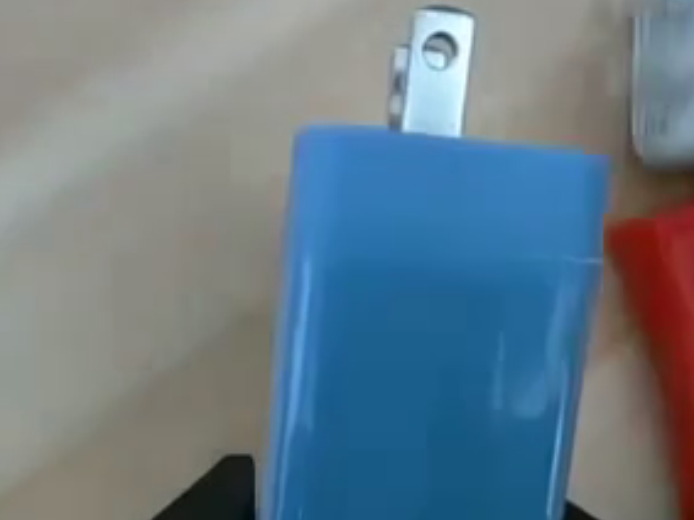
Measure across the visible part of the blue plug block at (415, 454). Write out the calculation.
True span ≈ 2.6 cm
Edge pixels: (270, 439), (567, 470)
Apparent span = √((567 - 270)² + (470 - 439)²) = 299 px
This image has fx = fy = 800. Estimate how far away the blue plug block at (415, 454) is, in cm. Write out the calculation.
Depth = focal length × true span / apparent span = 800 × 2.6 / 299 = 7.0 cm
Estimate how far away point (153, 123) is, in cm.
13.7
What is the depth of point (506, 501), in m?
0.07
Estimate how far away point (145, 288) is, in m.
0.14
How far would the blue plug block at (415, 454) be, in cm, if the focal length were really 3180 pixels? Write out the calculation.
Depth = focal length × true span / apparent span = 3180 × 2.6 / 299 = 27.7 cm
